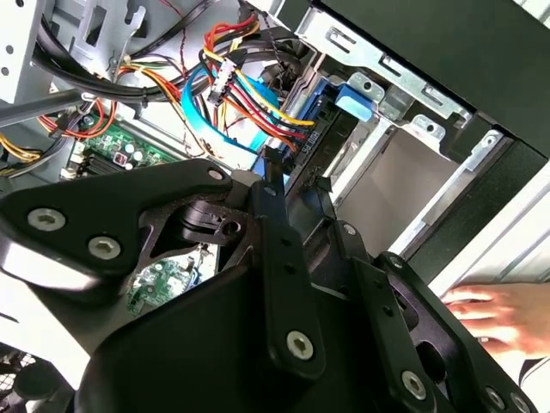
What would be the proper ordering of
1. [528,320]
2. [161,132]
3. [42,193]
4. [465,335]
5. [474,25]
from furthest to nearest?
[528,320] > [161,132] > [474,25] > [465,335] > [42,193]

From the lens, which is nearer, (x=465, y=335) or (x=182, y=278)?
(x=465, y=335)

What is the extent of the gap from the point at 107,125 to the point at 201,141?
0.082m

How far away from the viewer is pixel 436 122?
0.159 metres

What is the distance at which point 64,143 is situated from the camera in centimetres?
31.7

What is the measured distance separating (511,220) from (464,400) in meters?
0.352

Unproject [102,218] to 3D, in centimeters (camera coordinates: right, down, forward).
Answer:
(-3.6, 0.3, 7.2)

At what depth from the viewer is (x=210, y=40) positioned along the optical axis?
160 mm

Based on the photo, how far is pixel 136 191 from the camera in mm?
84

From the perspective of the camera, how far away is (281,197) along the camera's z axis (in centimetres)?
12.2

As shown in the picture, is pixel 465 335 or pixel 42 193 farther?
pixel 465 335

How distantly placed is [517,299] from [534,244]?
0.212ft

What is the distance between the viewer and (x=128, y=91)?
251 millimetres

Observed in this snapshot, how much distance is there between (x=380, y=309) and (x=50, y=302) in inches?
2.88

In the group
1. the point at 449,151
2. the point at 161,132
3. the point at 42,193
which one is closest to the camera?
the point at 42,193

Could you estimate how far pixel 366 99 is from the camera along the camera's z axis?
15.7 cm

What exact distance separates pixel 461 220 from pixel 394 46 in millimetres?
87

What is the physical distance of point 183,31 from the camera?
0.290 metres

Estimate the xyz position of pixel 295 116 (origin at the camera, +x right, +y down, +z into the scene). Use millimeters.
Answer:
(11, -44, 172)

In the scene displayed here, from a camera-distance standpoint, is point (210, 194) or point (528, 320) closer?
point (210, 194)

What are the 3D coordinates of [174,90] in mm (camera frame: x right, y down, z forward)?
(-71, -81, 243)

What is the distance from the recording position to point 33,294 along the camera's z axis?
0.202ft
